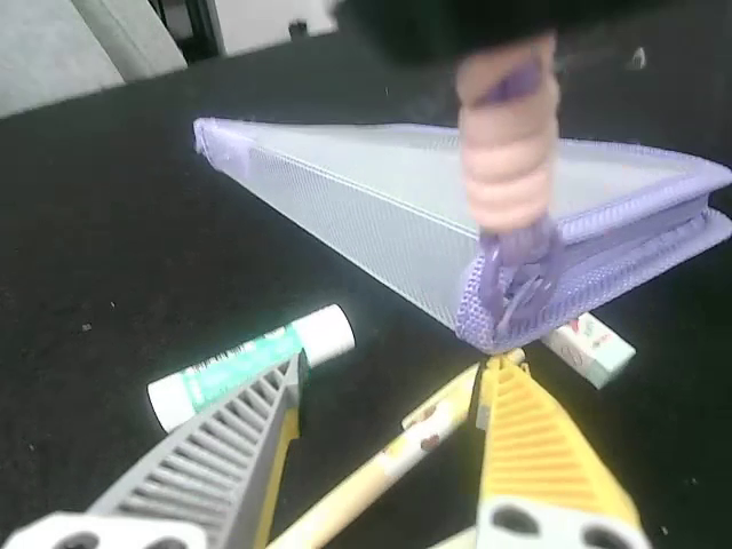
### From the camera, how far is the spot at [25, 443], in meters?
roughly 0.215 m

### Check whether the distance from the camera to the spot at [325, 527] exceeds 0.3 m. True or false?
false

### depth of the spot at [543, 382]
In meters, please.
roughly 0.220 m

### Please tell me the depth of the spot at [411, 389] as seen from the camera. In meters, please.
roughly 0.221 m

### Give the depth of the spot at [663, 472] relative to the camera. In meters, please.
roughly 0.193 m

